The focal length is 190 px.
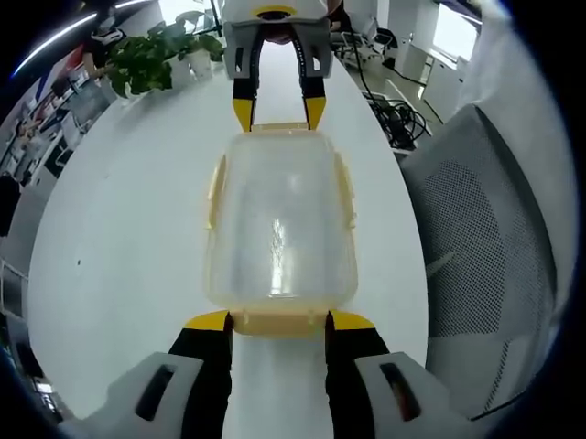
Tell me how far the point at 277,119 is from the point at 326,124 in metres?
0.090

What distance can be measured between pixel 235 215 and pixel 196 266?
8.6 cm

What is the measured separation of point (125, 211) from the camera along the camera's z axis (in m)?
0.251

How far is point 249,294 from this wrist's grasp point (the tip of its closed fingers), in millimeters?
52

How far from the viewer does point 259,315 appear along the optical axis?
0.346ft

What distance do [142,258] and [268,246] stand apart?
19.6 cm

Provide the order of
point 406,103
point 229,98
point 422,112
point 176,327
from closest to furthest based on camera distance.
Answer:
point 176,327 → point 229,98 → point 406,103 → point 422,112

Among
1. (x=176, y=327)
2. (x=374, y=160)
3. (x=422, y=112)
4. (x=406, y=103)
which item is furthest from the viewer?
(x=422, y=112)

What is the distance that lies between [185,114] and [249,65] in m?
0.332

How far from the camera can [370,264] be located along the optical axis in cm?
20.7

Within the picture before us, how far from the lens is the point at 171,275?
206 mm

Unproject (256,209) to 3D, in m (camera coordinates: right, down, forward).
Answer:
(-0.032, -0.012, 0.193)

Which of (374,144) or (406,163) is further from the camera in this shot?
(374,144)

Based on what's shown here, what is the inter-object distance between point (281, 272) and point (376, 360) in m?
0.121

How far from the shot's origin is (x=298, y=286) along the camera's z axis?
16.2cm

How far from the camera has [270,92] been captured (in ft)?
1.238

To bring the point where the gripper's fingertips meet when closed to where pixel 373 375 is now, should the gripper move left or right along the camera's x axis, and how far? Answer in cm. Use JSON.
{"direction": "right", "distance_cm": 3.2}

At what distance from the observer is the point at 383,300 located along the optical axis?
0.188m

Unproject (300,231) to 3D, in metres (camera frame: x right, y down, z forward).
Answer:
(0.011, 0.009, 0.182)

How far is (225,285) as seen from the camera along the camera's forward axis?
16.9cm

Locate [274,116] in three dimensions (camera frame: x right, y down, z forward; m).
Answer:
(-0.028, -0.201, 0.330)

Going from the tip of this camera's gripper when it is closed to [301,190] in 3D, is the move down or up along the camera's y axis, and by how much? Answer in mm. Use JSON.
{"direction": "up", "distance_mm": 82}

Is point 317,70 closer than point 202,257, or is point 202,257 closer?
point 317,70

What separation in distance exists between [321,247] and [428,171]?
212 millimetres

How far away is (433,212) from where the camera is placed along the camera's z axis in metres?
0.227

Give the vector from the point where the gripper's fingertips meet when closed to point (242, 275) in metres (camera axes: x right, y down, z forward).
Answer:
(-0.040, -0.001, 0.046)

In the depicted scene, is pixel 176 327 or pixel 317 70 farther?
pixel 176 327
